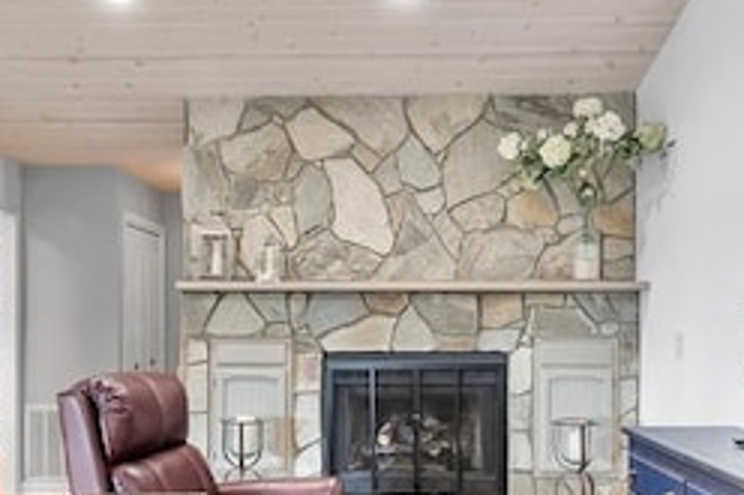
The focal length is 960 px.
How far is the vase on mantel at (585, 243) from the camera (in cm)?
504.3
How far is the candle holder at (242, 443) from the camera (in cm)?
477.7
